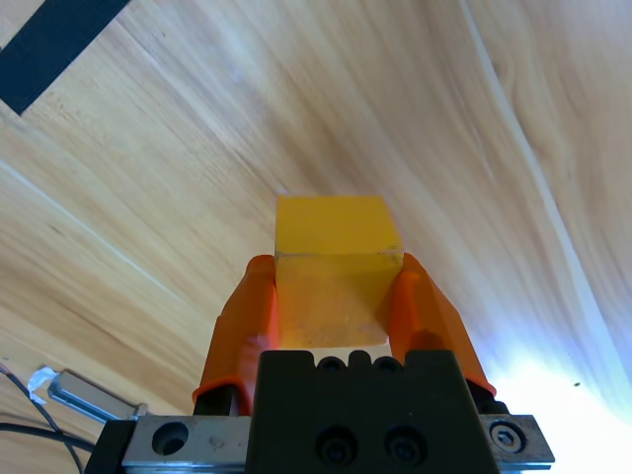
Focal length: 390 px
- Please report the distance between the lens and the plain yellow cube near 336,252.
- About 0.123 meters
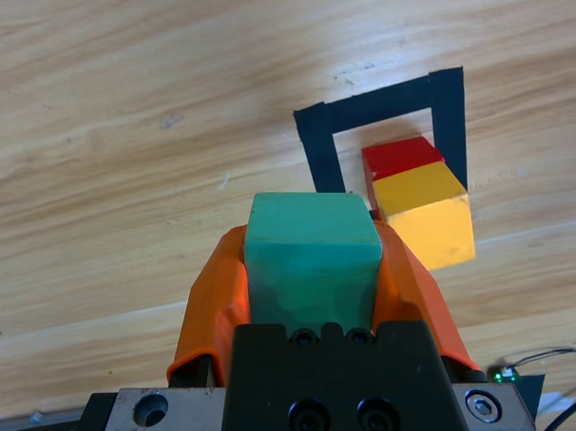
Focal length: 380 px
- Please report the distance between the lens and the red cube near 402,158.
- About 0.220 meters
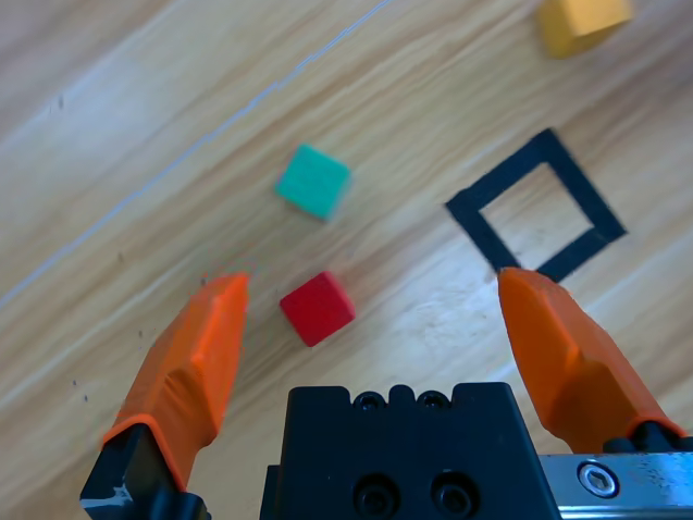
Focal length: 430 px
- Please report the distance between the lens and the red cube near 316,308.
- About 0.299 meters
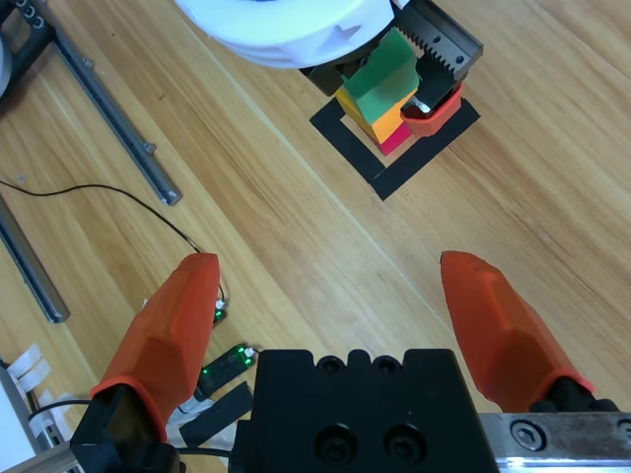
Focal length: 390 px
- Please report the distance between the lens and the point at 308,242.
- About 0.346 meters
